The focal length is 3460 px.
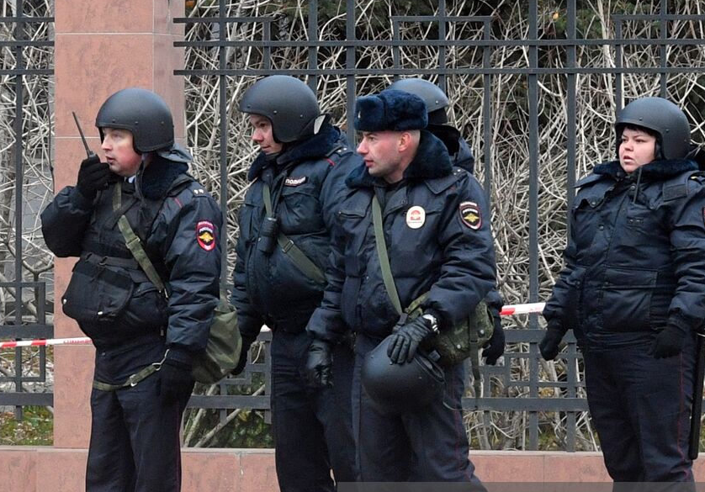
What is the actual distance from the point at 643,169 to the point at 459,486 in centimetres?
152

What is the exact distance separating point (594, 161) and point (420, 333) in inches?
482

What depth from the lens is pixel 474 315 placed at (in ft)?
40.9

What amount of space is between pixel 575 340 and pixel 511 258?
6.00m

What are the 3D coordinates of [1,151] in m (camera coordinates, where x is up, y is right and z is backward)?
(0.59, -2.18, -21.54)

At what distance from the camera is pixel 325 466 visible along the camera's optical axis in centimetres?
1369

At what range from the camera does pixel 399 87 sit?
13151 mm

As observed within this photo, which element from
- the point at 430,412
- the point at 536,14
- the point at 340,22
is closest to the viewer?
the point at 430,412

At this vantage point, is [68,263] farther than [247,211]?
Yes

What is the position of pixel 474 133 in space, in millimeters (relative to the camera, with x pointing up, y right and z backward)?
(778, 845, -23929)

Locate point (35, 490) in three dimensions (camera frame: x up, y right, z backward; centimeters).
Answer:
(-116, -150, -1638)

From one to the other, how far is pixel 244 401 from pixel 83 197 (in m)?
3.85

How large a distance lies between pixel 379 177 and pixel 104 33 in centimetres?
377

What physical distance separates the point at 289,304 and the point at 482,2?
1319 centimetres

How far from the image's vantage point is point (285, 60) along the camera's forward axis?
20143 mm

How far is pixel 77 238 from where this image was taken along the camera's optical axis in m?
13.0

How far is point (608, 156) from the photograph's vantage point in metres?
23.7

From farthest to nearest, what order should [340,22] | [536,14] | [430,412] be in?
1. [340,22]
2. [536,14]
3. [430,412]

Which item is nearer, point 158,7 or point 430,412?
point 430,412

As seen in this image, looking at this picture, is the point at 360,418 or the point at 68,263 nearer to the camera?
the point at 360,418

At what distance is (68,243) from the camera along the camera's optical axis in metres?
13.0

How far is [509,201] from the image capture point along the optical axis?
22.6 m

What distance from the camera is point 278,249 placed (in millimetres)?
13350
